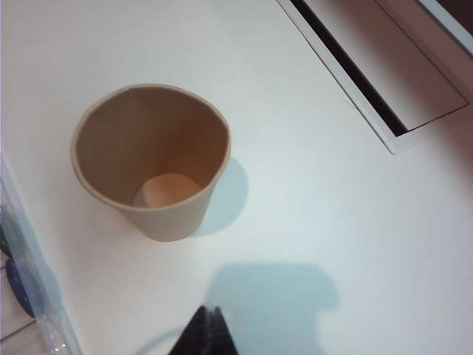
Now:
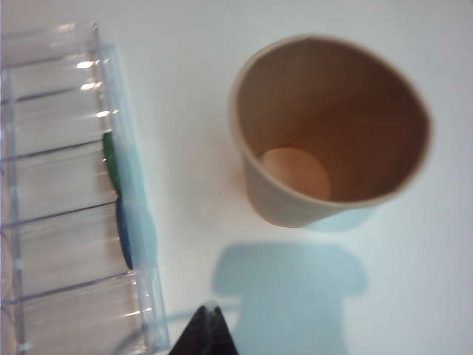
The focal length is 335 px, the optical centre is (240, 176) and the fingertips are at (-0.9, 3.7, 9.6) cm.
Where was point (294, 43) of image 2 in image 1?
[120, 94]
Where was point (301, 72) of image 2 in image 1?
[138, 114]
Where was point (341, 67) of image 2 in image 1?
[167, 103]
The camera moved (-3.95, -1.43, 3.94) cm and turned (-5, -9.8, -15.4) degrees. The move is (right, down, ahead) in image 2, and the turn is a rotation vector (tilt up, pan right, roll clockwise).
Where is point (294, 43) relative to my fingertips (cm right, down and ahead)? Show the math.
In image 1: (120, 94)
Lens distortion: small
Without the rotation = (120, 94) rotated by (5, 9.8, 15.4) degrees = (208, 45)
Parallax in x = 208 - 294 = -86 px
Pixels from centre = 208 - 240 = -32 px
Depth = (focal length * move right - pixels from centre * move ahead) / parallax = (335 * (-3.95) - (-32) * 3.94) / (-86) = (-1323.25 - (-126.08)) / (-86) = -1197.17 / (-86) = 13.9 cm
Right of the camera = (x - centre x) * depth / focal length = (294 - 240) * 13.9 / 335 = 2.2 cm
Down from the camera = (y - centre y) * depth / focal length = (43 - 176) * 13.9 / 335 = -5.5 cm
Offset = (right, down, depth) - fingertips = (2.2, -5.5, 13.9) - (-0.9, 3.7, 9.6) = (3.1, -9.2, 4.3) cm
Would closing now pinch that exact spot? no
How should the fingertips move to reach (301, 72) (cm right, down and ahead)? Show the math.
In image 1: (138, 114)
Lens distortion: small
Without the rotation = (138, 114) rotated by (5, 9.8, 15.4) degrees = (219, 69)
Parallax in x = 219 - 301 = -82 px
Pixels from centre = 219 - 240 = -21 px
Depth = (focal length * move right - pixels from centre * move ahead) / parallax = (335 * (-3.95) - (-21) * 3.94) / (-82) = (-1323.25 - (-82.74)) / (-82) = -1240.51 / (-82) = 15.1 cm
Right of the camera = (x - centre x) * depth / focal length = (301 - 240) * 15.1 / 335 = 2.7 cm
Down from the camera = (y - centre y) * depth / focal length = (72 - 176) * 15.1 / 335 = -4.7 cm
Offset = (right, down, depth) - fingertips = (2.7, -4.7, 15.1) - (-0.9, 3.7, 9.6) = (3.6, -8.4, 5.5) cm
Would closing now pinch that exact spot? no
